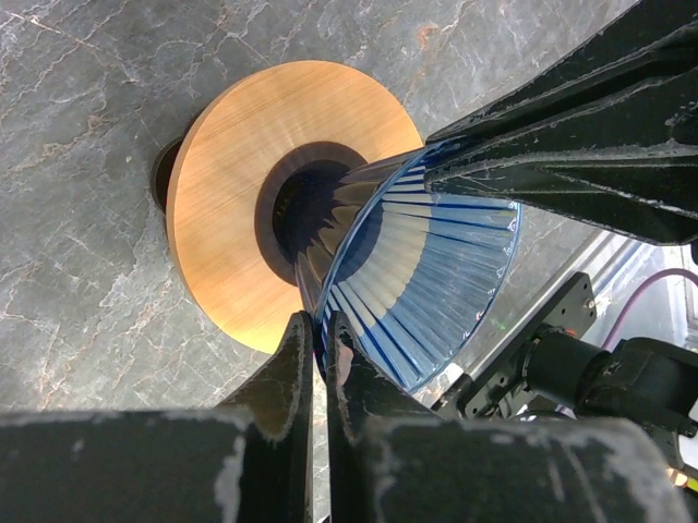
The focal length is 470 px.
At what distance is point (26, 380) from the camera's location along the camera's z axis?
227mm

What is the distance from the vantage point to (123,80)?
22.3 centimetres

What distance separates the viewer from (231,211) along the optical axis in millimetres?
170

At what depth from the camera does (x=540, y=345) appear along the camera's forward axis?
0.449 metres

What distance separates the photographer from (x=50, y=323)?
0.746 ft

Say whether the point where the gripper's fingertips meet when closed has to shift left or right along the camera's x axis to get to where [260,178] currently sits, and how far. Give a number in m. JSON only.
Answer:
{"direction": "left", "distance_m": 0.024}

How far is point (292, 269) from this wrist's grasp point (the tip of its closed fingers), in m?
0.043

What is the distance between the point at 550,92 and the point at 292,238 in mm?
96

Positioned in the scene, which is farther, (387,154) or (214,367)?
(214,367)

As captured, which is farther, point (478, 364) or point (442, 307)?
point (478, 364)

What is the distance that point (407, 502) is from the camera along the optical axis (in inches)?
1.20

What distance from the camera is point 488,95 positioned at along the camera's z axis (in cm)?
36.6

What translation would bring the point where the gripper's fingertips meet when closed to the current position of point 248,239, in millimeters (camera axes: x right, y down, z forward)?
(-29, -27, 26)

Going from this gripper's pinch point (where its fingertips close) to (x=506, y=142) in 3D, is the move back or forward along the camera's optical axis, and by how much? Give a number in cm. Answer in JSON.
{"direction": "back", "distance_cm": 1.9}

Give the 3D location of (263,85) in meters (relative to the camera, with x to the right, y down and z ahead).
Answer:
(-0.030, -0.062, 0.165)

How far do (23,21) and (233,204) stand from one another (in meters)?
0.132

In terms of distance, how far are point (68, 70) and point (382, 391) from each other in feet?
0.703

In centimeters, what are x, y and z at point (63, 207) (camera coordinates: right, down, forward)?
(-13.7, -2.6, 22.0)

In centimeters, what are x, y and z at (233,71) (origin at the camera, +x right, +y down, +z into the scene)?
(-6.3, -10.3, 25.2)

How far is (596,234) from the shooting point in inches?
19.74

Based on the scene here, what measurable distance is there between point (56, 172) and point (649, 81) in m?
0.231

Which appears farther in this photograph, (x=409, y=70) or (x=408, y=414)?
(x=409, y=70)

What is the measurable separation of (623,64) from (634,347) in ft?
1.123

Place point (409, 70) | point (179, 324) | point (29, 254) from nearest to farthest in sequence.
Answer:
point (29, 254) < point (179, 324) < point (409, 70)

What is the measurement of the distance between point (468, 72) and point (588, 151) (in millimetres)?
265

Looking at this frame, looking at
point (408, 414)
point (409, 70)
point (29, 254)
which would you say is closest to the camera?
point (408, 414)

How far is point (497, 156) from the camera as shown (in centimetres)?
13.3
